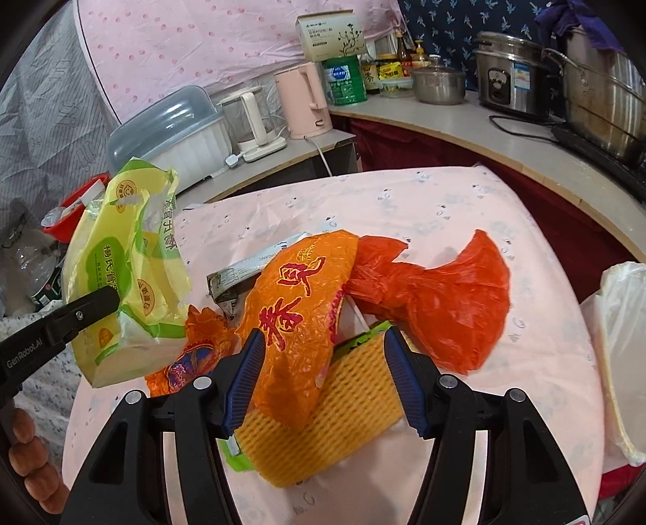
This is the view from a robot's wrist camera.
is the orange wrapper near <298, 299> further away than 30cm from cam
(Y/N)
N

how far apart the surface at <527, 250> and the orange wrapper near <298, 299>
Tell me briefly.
About 25.0cm.

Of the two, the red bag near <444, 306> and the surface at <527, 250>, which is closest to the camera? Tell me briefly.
Should be the red bag near <444, 306>.

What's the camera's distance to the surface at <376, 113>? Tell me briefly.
That's 57.7cm.

